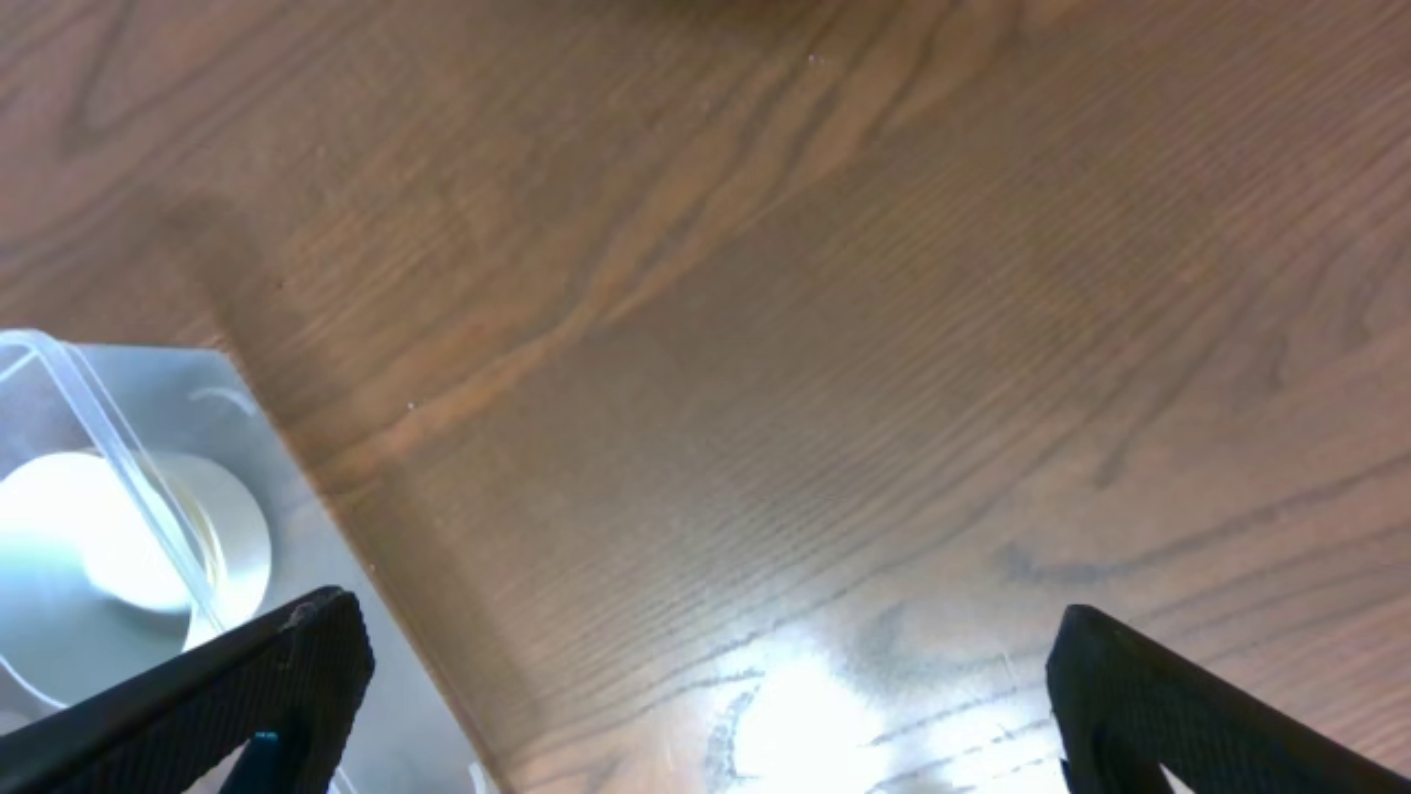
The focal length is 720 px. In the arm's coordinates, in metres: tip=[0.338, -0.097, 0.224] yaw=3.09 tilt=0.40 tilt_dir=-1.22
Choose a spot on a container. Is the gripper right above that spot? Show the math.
Container: pixel (168, 530)
Going straight down, the gripper lands at: (784, 440)
Gap right in the picture ≈ -0.242 m
Gap up in the picture ≈ -0.034 m
Picture right, in the arm's axes = (cos(yaw), sin(yaw)) = (cos(3.09), sin(3.09)) = (-0.999, 0.052)
Picture up, in the arm's axes = (-sin(yaw), cos(yaw)) = (-0.052, -0.999)
Move = gap right · picture right + gap up · picture up = -0.242 · (-0.999, 0.052) + (-0.034) · (-0.052, -0.999) = (0.244, 0.021) m
Goal = tip + move = (0.338, -0.097) + (0.244, 0.021) = (0.582, -0.076) m
Distance to move = √(0.244² + 0.021²) = 0.245 m
Lined up (within 0.02 m)? 0.245 ≥ 0.02, so no
